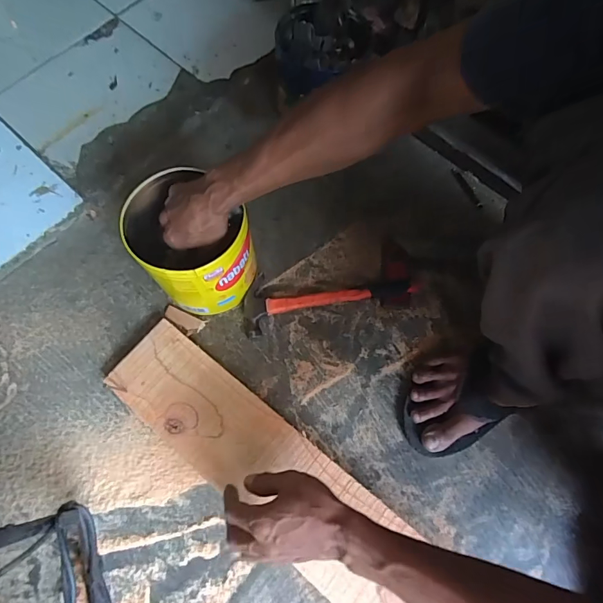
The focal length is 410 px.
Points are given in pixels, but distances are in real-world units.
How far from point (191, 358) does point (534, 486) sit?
0.493 m

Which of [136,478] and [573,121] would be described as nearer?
[573,121]

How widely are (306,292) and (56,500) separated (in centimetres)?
43.5

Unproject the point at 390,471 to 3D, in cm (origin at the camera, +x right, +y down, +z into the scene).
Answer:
(11.9, 22.8, 55.0)

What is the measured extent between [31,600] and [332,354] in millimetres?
479

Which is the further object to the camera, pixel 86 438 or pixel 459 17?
pixel 459 17

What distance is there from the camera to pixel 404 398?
583 mm

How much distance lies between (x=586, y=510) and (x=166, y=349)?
1.937 ft

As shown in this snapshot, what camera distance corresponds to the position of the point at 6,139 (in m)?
0.690

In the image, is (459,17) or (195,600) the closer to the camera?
(195,600)

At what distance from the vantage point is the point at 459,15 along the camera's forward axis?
0.647 metres

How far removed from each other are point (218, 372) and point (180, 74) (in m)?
0.561

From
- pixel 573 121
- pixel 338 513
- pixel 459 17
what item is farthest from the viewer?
pixel 459 17

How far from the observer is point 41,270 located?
25.24 inches

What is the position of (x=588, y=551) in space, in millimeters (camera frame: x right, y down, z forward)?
(347, 303, 497)

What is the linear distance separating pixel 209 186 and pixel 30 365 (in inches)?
15.11

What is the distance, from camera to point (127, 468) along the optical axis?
546 millimetres

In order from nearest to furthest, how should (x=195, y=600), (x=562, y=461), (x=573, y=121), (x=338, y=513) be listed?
(x=573, y=121) → (x=338, y=513) → (x=195, y=600) → (x=562, y=461)

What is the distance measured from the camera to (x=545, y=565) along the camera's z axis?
1.687ft

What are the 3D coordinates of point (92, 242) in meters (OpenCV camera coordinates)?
(-0.336, -0.094, 0.659)

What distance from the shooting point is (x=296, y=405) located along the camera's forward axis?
576mm

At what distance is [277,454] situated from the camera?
51.7 cm

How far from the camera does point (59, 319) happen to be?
2.020 ft
